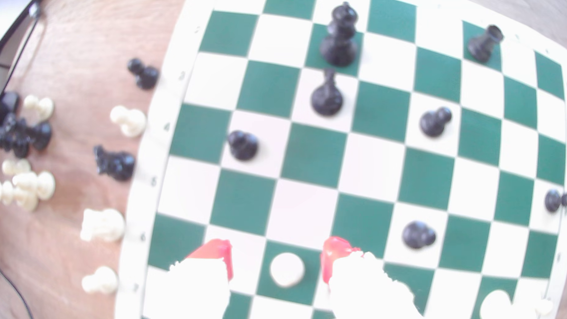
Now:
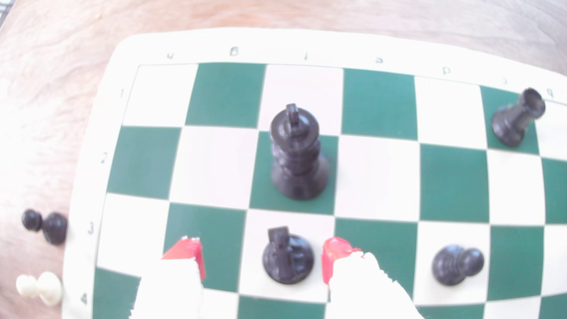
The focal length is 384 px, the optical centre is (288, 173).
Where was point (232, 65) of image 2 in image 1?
hidden
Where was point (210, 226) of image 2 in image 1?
hidden
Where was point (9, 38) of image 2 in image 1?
out of view
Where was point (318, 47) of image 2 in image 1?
hidden
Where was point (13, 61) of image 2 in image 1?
out of view
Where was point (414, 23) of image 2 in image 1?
out of view
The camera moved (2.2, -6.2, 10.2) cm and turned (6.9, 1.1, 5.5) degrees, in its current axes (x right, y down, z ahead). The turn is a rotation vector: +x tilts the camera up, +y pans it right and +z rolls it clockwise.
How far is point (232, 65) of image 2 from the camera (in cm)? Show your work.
In image 1: hidden, so can't triangulate
Estimated depth ≈ 21.8 cm
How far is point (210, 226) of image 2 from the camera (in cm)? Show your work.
In image 1: hidden, so can't triangulate
Estimated depth ≈ 19.4 cm
